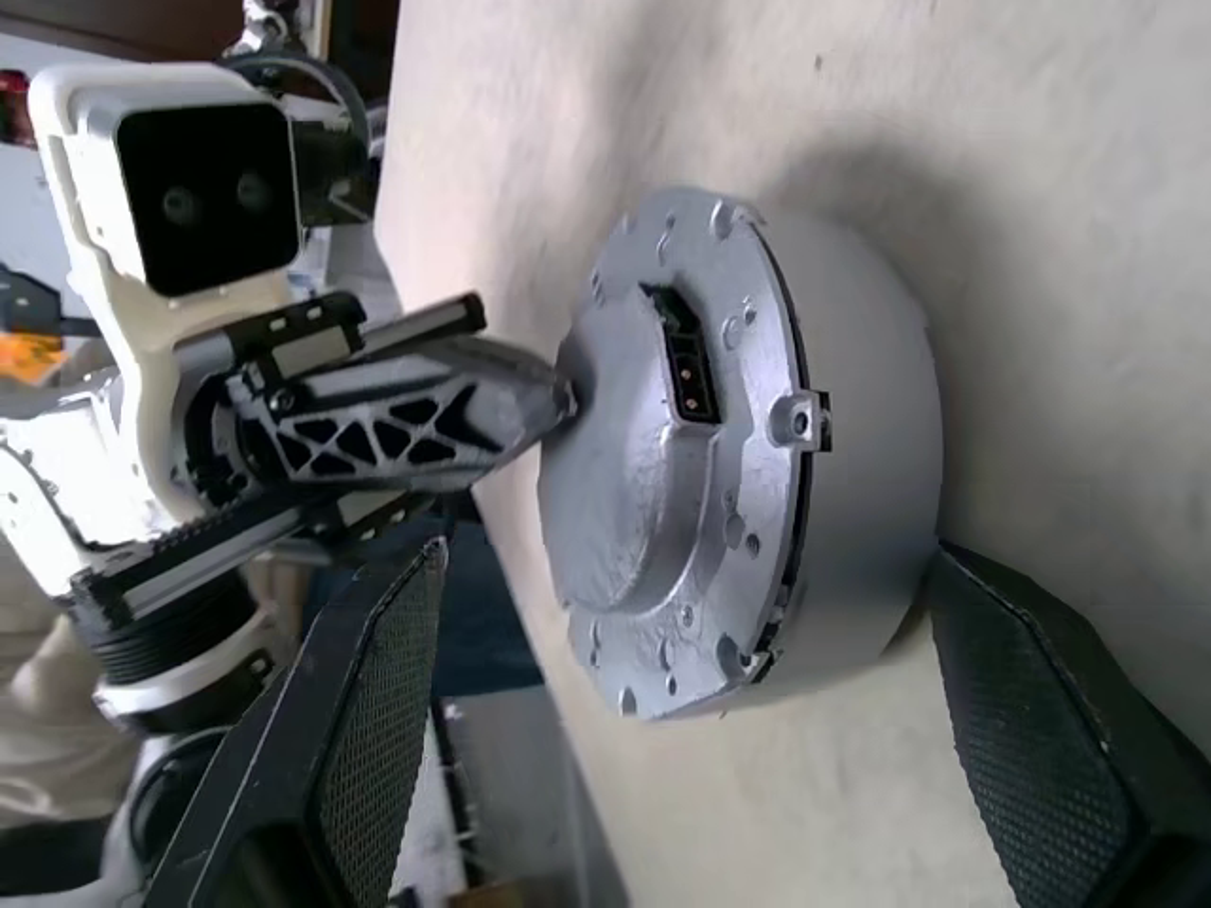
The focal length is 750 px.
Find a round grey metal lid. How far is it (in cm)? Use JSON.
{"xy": [674, 483], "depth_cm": 9.8}
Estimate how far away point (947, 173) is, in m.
0.104
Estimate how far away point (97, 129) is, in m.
0.137
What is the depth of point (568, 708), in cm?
21.4
